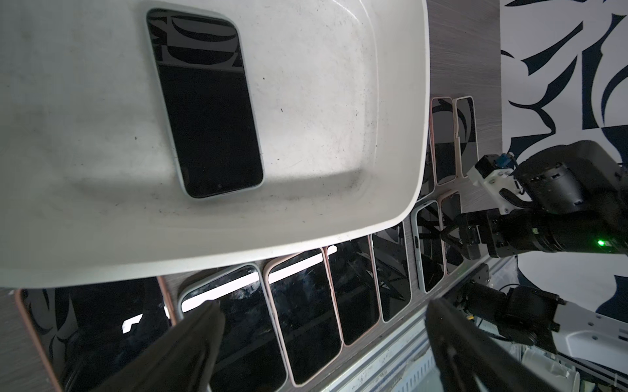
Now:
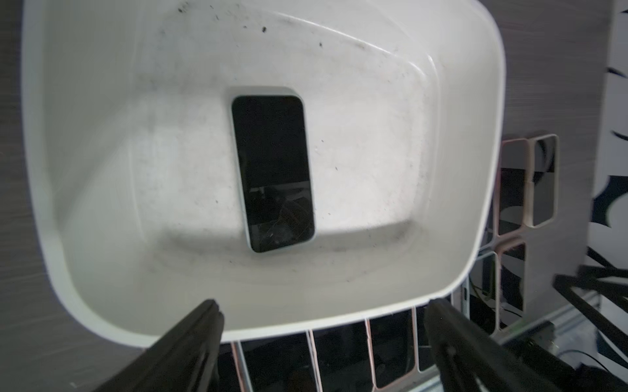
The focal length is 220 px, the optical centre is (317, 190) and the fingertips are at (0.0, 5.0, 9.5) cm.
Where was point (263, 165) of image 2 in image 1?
[194, 100]
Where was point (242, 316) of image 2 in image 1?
[178, 251]
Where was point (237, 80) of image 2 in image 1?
out of view
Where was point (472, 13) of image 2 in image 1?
out of view
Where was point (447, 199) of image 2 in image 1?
[391, 144]
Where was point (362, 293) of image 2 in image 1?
[319, 227]
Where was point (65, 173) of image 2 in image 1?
out of view
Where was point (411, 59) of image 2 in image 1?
[346, 5]
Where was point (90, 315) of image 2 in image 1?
out of view
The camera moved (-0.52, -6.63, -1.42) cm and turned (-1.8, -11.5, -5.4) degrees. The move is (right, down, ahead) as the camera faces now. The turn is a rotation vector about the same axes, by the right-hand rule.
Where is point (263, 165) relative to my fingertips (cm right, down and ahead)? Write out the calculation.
Same point in image 1: (194, 100)
Lens distortion: small
Without the rotation = (194, 100) rotated by (1.8, 11.5, 5.4) degrees = (254, 91)
Disparity in y = 91 − 165 = -74 px
Pixels from centre = 91 − 190 = -99 px
Depth = (focal length × move down − pixels from centre × move ahead) ÷ disparity = (220 × (-6.63) − (-99) × (-1.42)) ÷ (-74) = (-1458.6 − 140.58) ÷ (-74) = -1599.18 ÷ (-74) = 21.6 cm
Right of the camera ≈ -5.3 cm
Down from the camera ≈ -2.3 cm
Offset = (right, down, depth) − fingertips = (-5.3, -2.3, 21.6) − (0.0, 5.0, 9.5) = (-5.3, -7.3, 12.1) cm
If I closed now, would that point be between the fingertips? no
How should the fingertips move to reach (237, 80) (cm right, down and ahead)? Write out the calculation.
Same point in image 1: out of view, so can't triangulate
Estimated depth ≈ 20.2 cm
Right of the camera ≈ -7.4 cm
Down from the camera ≈ -9.5 cm
Offset = (right, down, depth) − fingertips = (-7.4, -9.5, 20.2) − (0.0, 5.0, 9.5) = (-7.4, -14.5, 10.7) cm
If I closed now, would that point be between the fingertips? no
